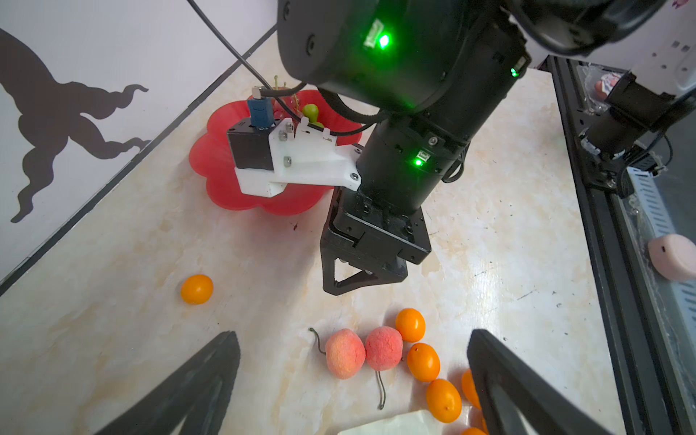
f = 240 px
Compared with the fingertips, the red flower-shaped fruit bowl at (211, 160) sits off to the side by 20 centimeters left.
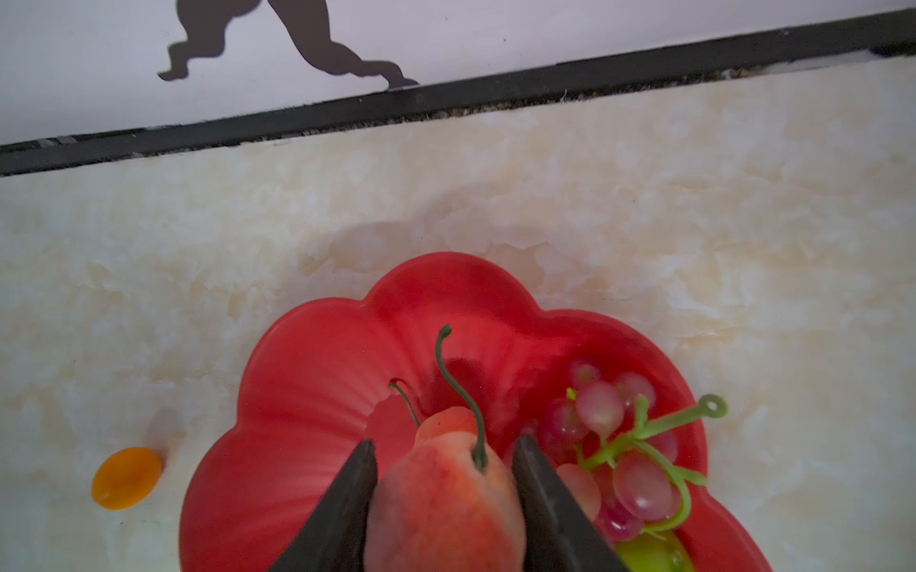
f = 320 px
Compared with the fingertips, the red flower-shaped fruit bowl at (316, 398) sits off to the side by 7 centimeters left.
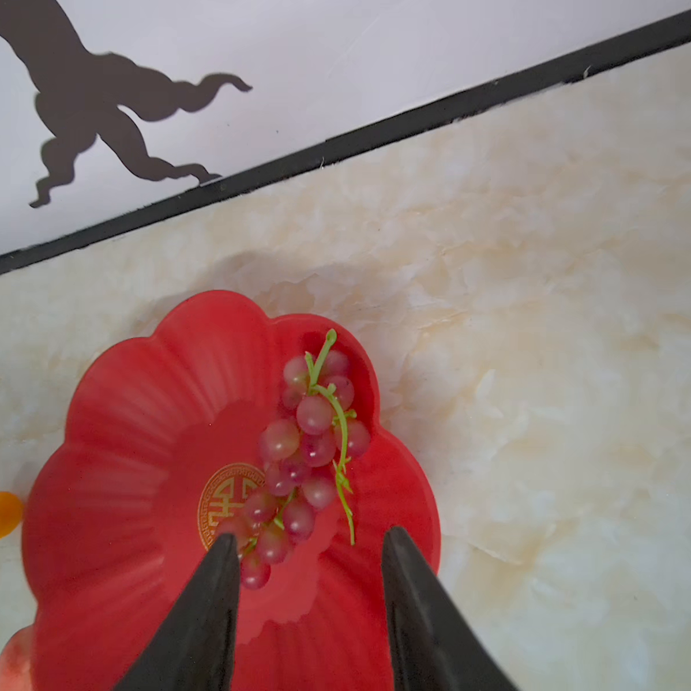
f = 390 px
Compared with the fingertips, the red flower-shaped fruit bowl at (153, 467) sits off to the side by 11 centimeters left.
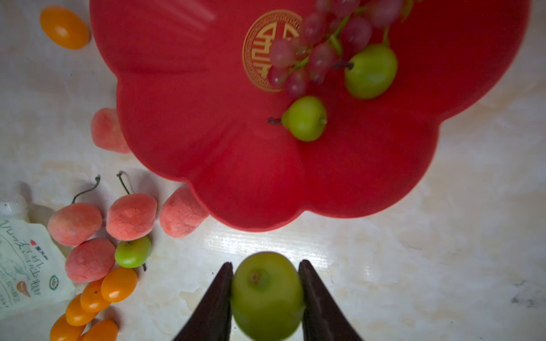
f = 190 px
Compared with the fingertips, the peach at (182, 214) sits off to the side by 7 centimeters left.
